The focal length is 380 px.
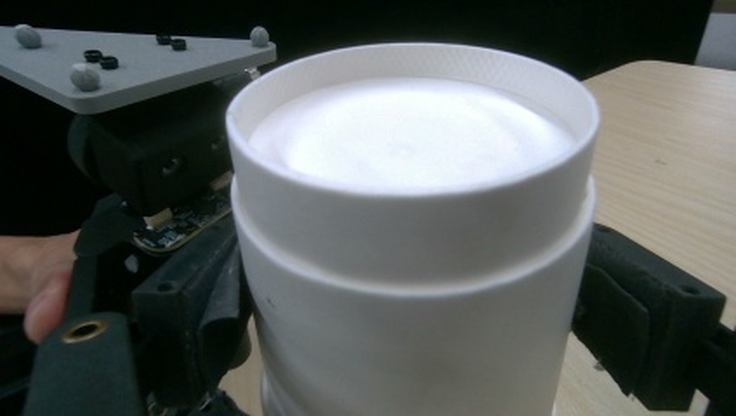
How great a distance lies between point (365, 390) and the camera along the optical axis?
6.4 cm

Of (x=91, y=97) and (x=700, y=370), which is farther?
(x=91, y=97)

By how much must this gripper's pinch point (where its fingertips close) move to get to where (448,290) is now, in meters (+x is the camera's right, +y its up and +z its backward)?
(0.003, -0.005, 0.060)

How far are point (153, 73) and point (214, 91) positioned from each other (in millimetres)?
23

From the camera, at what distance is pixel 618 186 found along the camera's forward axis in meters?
0.315

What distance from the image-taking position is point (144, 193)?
4.63 inches

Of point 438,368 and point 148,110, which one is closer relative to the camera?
point 438,368

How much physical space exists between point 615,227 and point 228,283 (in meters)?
0.293

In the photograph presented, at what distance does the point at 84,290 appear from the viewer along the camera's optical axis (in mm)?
112

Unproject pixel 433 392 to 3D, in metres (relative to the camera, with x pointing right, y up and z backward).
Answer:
(0.011, -0.031, -0.063)

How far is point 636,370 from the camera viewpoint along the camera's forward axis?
68 millimetres

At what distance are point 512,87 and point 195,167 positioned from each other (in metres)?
0.101

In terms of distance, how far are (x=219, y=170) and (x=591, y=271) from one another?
0.383 feet

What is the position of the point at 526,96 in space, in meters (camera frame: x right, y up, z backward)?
(0.032, 0.022, -0.075)

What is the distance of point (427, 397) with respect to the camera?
63 mm

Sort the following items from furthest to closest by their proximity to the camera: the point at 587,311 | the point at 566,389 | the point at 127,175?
the point at 566,389 > the point at 127,175 > the point at 587,311

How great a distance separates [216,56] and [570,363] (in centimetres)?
22.4

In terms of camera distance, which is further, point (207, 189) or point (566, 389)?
point (566, 389)

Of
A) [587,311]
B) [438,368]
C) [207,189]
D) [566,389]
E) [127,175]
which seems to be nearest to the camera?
[438,368]

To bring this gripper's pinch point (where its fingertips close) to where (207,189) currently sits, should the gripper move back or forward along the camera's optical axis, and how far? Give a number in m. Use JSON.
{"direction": "forward", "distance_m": 0.026}

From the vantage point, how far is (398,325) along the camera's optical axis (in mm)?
56

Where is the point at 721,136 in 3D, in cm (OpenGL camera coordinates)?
(32.2, 6.5, -34.1)

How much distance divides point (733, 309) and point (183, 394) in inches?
10.83

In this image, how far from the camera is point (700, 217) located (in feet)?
0.878

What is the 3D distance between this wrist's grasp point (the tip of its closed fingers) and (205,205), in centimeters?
7.3

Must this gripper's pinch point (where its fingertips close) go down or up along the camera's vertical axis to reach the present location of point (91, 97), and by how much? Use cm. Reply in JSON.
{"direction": "up", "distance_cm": 3.4}

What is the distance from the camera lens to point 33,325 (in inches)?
4.50
